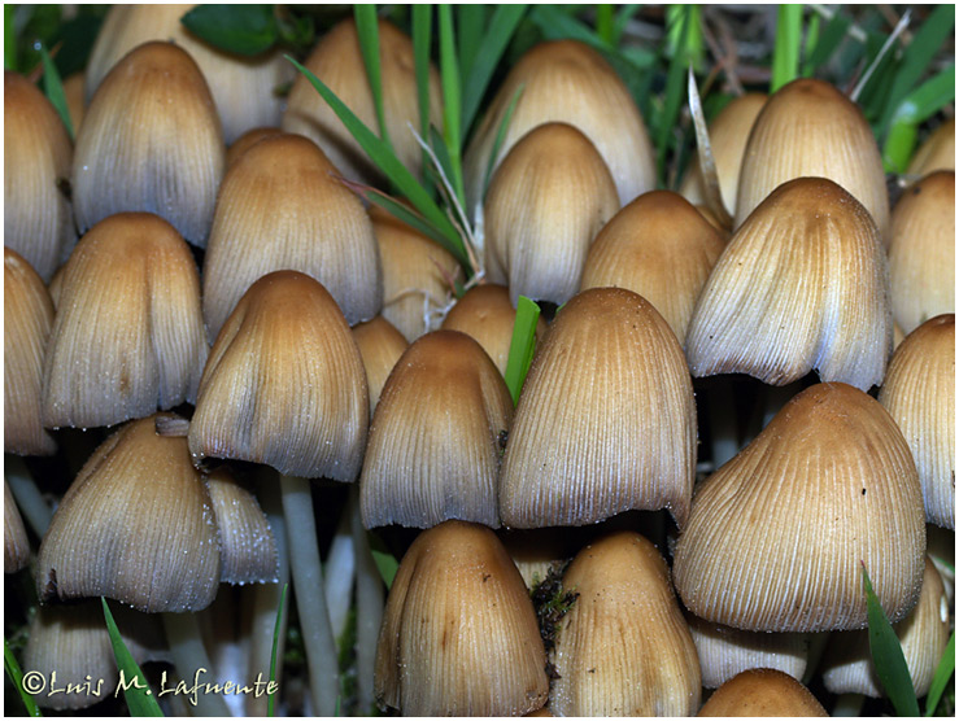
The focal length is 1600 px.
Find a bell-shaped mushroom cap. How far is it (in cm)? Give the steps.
Pixel: (807, 520)
Endpoints: (701, 616), (901, 435)
Apparent size = √((901 - 701)² + (616 - 435)²) = 270 px
Physical size ≈ 3.0 cm
Depth = focal length × physical size / apparent size = 1600 × 3.0 / 270 = 17.8 cm
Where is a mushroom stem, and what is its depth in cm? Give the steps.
Pixel: (312, 593)
Endpoints: (293, 476), (330, 715)
Apparent size = √((330 - 293)² + (715 - 476)²) = 242 px
Physical size ≈ 3.2 cm
Depth = focal length × physical size / apparent size = 1600 × 3.2 / 242 = 21.2 cm
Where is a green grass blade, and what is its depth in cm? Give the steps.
Pixel: (392, 167)
Endpoints: (288, 56), (470, 271)
Apparent size = √((470 - 288)² + (271 - 56)²) = 282 px
Physical size ≈ 3.8 cm
Depth = focal length × physical size / apparent size = 1600 × 3.8 / 282 = 21.6 cm
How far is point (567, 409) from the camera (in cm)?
18.3
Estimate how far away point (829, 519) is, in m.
0.18
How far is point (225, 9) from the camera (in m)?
0.24
